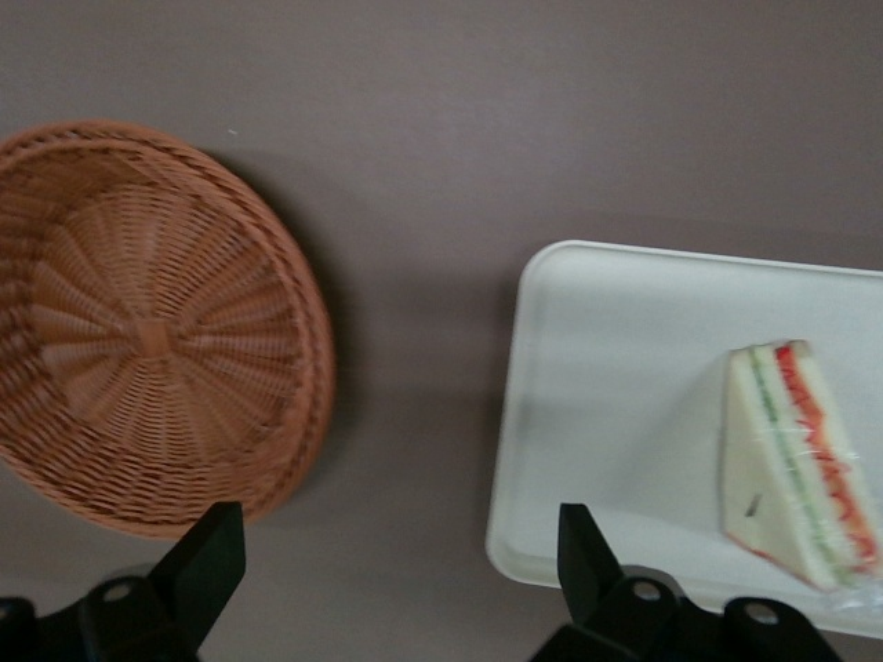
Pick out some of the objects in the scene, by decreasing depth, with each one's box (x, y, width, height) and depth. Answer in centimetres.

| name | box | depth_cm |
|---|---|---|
| brown wicker basket | [0, 121, 334, 417] | 40.1 |
| white plastic tray | [487, 241, 396, 398] | 37.9 |
| wrapped sandwich | [722, 341, 161, 251] | 30.4 |

